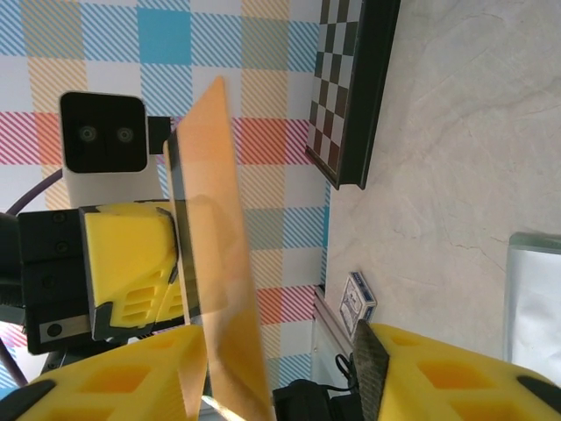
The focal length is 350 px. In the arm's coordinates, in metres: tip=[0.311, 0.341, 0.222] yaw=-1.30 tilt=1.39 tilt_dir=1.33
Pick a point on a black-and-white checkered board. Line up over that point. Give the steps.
Black-and-white checkered board: at (346, 74)
Going straight down, the gripper lands: right of the picture
Error right in the picture ≈ -0.331 m
Error up in the picture ≈ 0.230 m
Picture right, in the arm's axes = (cos(yaw), sin(yaw)) = (cos(-1.30), sin(-1.30)) = (0.267, -0.964)
Picture up, in the arm's axes = (-sin(yaw), cos(yaw)) = (0.964, 0.267)
Move = error right × picture right + error up × picture up = -0.331 × (0.267, -0.964) + 0.230 × (0.964, 0.267) = (0.133, 0.380) m
Target = tip + move = (0.311, 0.341) + (0.133, 0.380) = (0.444, 0.721) m
Distance to move = √(0.133² + 0.380²) = 0.403 m
Lined up to begin with (within 0.02 m)? 0.403 ≥ 0.02, so no
